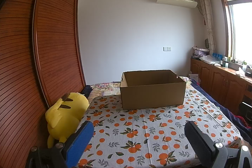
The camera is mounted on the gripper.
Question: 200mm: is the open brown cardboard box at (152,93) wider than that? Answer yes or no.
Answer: Yes.

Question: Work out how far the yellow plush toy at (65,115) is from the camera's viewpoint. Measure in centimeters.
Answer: Roughly 54.8cm from the viewpoint.

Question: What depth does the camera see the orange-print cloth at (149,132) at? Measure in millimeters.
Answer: I'd estimate 371mm.

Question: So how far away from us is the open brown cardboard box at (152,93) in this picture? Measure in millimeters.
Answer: It's roughly 476mm from the lens.

